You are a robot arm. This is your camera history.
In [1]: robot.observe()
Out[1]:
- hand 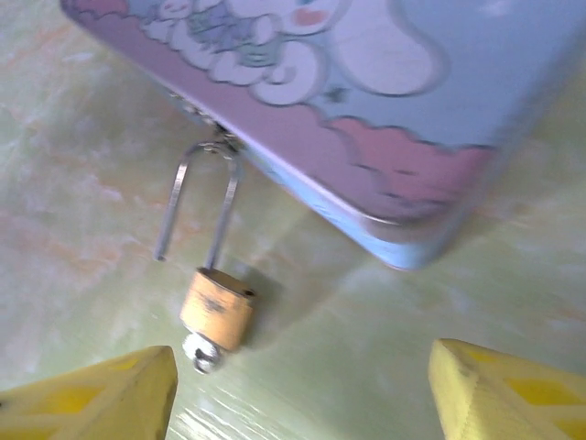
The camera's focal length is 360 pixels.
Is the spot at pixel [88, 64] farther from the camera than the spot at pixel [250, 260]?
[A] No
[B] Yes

B

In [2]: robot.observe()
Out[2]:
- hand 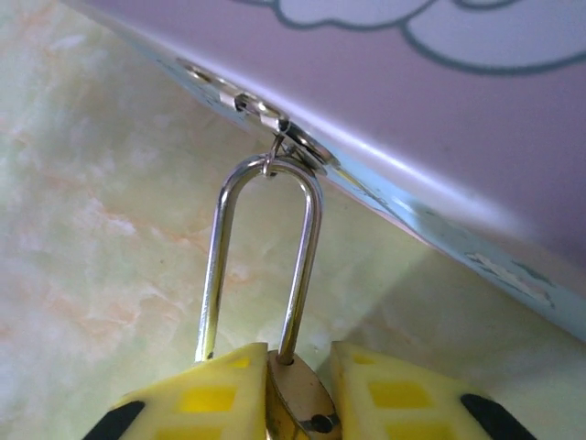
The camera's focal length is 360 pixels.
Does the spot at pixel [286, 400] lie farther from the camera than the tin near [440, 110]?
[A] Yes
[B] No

A

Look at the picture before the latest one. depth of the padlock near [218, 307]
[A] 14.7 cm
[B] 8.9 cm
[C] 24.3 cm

A

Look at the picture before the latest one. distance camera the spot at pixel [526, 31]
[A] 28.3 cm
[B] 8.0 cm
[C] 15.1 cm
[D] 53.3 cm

B

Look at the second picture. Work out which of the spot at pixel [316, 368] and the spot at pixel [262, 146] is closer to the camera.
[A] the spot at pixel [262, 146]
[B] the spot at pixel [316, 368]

B

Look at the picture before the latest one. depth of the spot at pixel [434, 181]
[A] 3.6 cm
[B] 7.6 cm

B

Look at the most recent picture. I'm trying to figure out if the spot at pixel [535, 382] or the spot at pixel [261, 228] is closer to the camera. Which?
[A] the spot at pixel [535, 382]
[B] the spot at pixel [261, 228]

A

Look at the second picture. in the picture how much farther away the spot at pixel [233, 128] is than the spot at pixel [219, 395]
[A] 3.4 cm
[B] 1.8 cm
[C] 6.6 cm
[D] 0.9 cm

C

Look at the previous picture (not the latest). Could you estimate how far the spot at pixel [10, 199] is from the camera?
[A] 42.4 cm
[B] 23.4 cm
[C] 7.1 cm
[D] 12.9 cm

B

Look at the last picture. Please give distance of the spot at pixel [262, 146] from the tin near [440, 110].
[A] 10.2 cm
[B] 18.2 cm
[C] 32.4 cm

A

